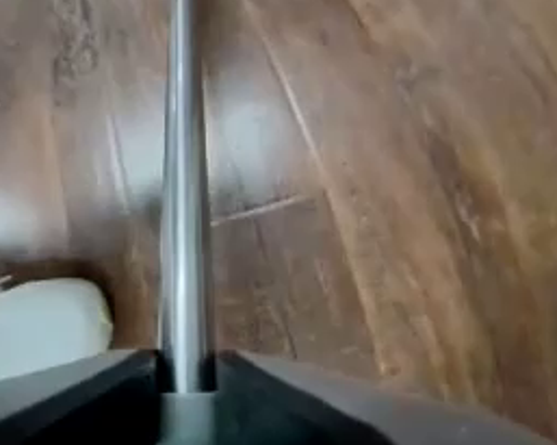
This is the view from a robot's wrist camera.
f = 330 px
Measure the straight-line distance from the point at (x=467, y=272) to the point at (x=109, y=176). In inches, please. About 12.8 in apart.
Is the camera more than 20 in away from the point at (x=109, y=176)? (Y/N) N.
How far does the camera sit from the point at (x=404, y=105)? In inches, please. Around 11.7 in.
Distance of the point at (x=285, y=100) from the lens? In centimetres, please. Estimated at 29.0 cm.
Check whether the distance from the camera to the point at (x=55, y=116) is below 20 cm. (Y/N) N.
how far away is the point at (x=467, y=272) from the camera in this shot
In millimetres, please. The point at (x=467, y=272) sits about 277 mm away.
